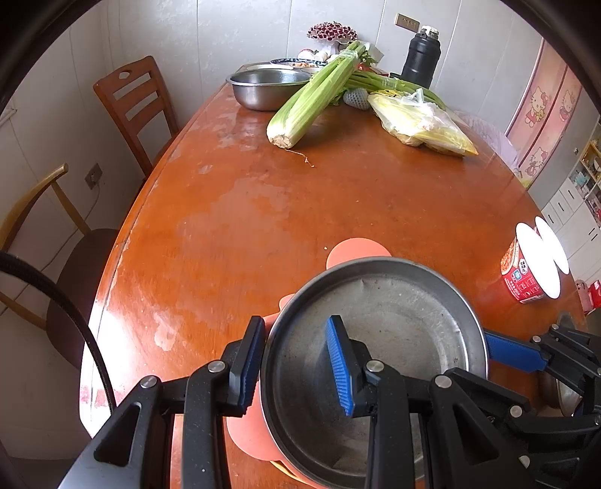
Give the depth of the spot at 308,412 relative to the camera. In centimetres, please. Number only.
10.9
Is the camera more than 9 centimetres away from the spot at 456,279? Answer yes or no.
Yes.
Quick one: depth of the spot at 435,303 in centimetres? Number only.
13.3
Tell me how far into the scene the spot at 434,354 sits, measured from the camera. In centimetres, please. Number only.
12.3
